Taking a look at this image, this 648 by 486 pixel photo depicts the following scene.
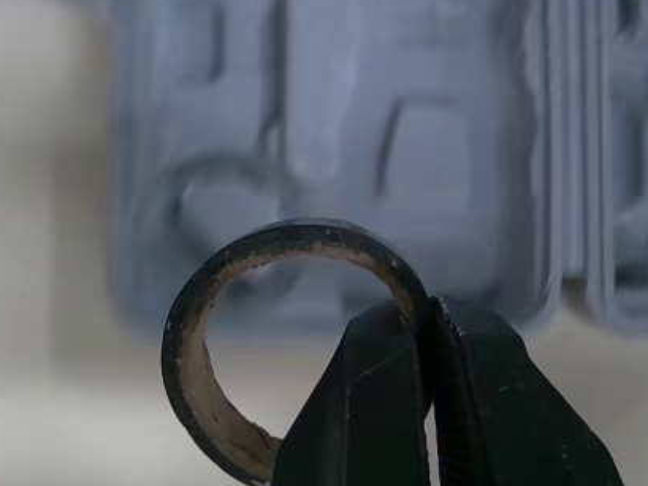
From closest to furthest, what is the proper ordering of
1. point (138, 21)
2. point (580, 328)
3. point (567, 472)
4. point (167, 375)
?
point (567, 472)
point (167, 375)
point (138, 21)
point (580, 328)

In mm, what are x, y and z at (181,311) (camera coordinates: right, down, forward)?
(-19, 9, 84)

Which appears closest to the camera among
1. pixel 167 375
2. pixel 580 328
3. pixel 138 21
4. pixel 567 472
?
pixel 567 472

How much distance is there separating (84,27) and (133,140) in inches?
1.46

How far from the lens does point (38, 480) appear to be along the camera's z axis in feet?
0.526

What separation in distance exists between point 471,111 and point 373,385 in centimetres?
13.2

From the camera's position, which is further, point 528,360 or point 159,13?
point 159,13

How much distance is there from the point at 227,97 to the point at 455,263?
0.259ft

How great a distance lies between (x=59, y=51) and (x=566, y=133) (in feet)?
0.465

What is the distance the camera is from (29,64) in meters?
0.168

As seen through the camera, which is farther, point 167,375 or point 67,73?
point 67,73

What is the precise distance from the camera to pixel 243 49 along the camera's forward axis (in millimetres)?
172

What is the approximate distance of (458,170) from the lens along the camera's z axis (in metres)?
0.180

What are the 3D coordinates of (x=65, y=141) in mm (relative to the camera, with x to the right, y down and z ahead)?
(-68, -27, 168)

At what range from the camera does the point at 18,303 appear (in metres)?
0.163

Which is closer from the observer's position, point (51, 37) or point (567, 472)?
point (567, 472)

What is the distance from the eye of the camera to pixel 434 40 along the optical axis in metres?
0.184

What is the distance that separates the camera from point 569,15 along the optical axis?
178mm

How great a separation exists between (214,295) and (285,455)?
2.8 centimetres

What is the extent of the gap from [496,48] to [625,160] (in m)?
0.054

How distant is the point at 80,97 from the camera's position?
6.66 inches

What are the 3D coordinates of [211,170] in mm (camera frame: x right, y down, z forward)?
(-29, -19, 166)

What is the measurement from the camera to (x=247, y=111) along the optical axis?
170mm
